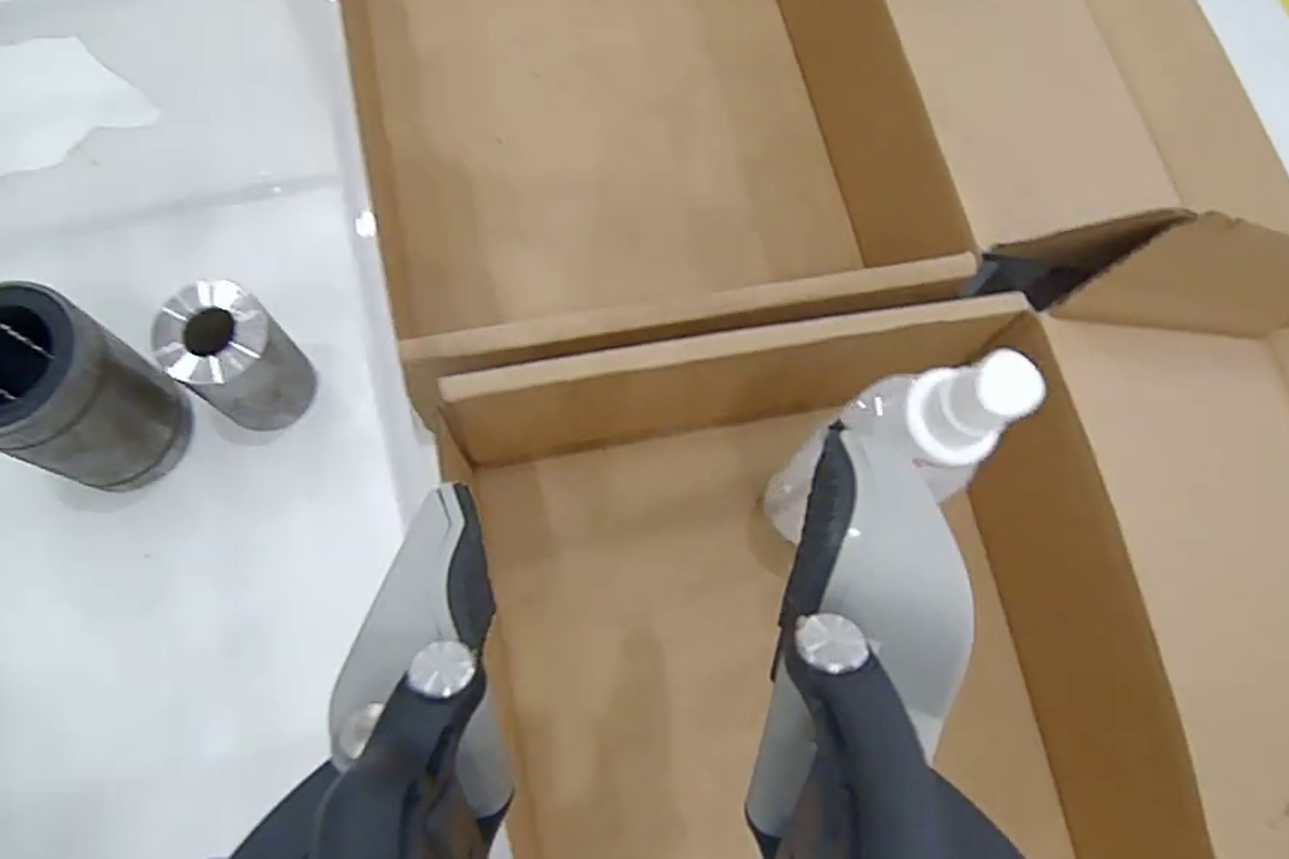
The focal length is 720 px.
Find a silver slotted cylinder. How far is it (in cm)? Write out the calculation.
Pixel: (219, 344)
Endpoints: (196, 395), (272, 319)
Span in the image = √((272 - 196)² + (395 - 319)²) = 107 px
Actual span ≈ 3.5 cm
Distance from the camera = focal length × actual span / span in the image = 720 × 3.5 / 107 = 23.6 cm
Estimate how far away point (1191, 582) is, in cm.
24.7
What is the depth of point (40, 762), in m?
0.244
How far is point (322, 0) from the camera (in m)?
0.216
